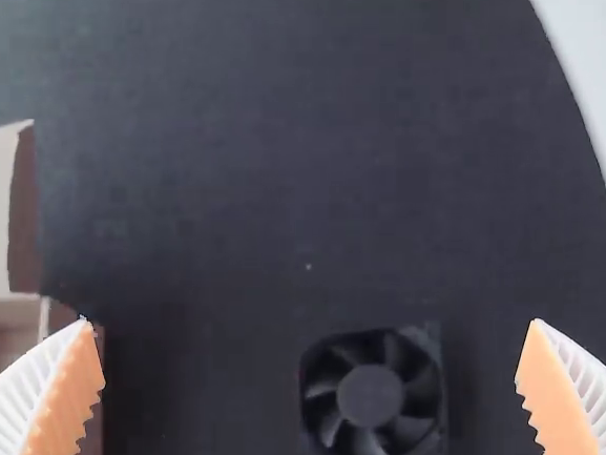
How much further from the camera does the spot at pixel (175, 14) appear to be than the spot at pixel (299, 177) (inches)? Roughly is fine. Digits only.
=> 5
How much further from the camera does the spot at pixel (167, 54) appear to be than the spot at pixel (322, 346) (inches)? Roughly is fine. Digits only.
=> 7
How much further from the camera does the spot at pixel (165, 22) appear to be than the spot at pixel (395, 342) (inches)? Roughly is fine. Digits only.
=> 8
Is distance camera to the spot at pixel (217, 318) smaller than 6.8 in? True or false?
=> false
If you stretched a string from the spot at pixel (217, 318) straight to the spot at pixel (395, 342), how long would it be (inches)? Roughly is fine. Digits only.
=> 5
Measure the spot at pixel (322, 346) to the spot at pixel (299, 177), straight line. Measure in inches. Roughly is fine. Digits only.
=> 6
